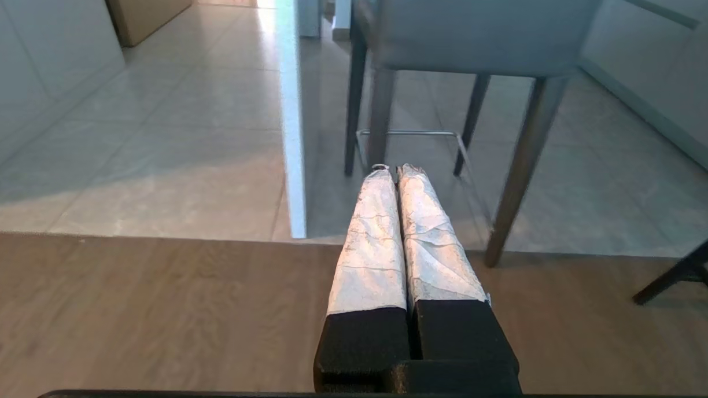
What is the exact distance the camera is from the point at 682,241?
45.76 inches

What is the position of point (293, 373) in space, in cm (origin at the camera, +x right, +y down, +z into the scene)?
(-12.9, 37.5, 80.0)

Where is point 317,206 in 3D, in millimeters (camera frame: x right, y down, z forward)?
(-114, 24, 1204)

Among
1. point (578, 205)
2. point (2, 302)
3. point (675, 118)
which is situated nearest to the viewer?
point (2, 302)

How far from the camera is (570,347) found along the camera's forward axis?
873 mm

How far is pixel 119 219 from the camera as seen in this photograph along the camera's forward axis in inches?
43.78

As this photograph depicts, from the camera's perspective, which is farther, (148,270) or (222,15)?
(222,15)

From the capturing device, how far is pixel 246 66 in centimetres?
206.5

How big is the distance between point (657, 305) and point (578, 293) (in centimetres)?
20.9

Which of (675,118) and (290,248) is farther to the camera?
(675,118)

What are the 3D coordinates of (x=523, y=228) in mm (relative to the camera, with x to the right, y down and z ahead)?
(541, 95, 1175)

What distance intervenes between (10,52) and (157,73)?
651 mm

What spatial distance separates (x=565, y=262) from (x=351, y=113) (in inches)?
30.69

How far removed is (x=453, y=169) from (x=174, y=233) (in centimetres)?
95.4

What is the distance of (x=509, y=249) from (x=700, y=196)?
2.888 feet

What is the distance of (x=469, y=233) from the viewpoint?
114.7 centimetres

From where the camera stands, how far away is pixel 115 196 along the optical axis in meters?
1.190

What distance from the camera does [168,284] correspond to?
0.952 meters

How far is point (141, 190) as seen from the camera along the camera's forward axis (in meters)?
1.215

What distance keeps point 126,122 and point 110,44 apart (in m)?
0.586

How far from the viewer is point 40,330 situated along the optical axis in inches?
33.13

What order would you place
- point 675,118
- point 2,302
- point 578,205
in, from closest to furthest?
point 2,302 < point 578,205 < point 675,118
